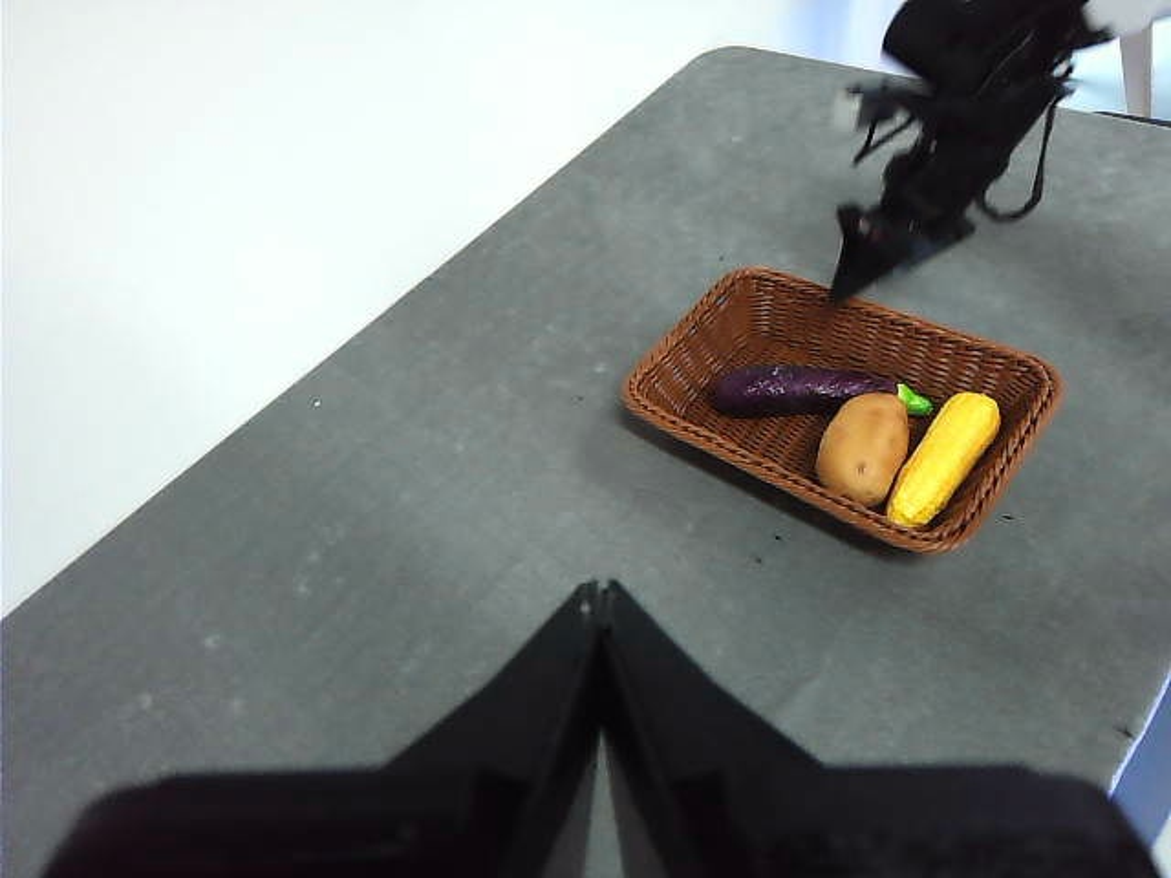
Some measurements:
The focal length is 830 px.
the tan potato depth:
587 mm.
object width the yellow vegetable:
38 mm.
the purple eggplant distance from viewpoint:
661 mm.
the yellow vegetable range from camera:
578 mm.
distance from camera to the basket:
747 mm.
